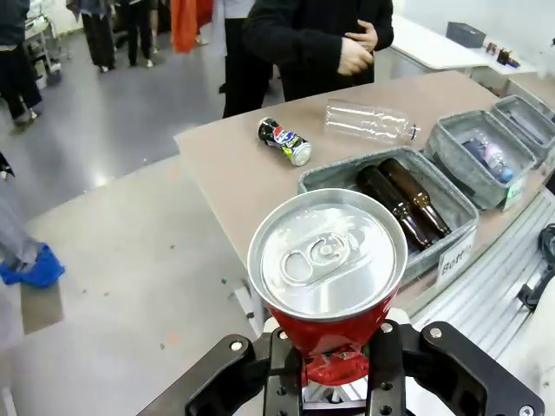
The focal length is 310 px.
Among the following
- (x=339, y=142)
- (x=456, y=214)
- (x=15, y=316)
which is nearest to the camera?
(x=456, y=214)

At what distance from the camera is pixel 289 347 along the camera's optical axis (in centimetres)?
10.2

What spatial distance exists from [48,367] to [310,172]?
1476 mm

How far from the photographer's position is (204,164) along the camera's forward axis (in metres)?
0.65

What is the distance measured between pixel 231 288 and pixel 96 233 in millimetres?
845

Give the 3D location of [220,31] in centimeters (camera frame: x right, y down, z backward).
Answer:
(-32.8, -104.6, -159.1)

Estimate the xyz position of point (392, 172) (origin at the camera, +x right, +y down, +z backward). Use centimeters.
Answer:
(22.3, -7.9, -58.1)

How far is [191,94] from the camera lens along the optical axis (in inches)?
96.83

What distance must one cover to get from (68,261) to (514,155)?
197.2 cm

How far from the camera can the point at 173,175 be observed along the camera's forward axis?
183.3 cm

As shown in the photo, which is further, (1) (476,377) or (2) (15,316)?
(2) (15,316)

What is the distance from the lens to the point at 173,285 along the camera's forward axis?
1391 mm

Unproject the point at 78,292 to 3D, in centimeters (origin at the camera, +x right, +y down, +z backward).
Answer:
(-99.8, 40.0, -132.4)

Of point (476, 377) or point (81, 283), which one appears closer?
point (476, 377)

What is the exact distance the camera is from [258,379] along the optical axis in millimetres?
101

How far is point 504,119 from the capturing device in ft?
2.37

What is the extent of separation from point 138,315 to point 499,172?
1.47 m

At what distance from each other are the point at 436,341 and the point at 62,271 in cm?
177.5

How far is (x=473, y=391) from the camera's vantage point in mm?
71

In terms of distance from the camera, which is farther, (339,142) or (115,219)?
(115,219)

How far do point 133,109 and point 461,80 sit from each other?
7.701 feet

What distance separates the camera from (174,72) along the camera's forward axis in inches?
108.08

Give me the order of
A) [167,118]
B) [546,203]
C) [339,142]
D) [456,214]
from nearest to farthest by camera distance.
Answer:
1. [456,214]
2. [339,142]
3. [546,203]
4. [167,118]
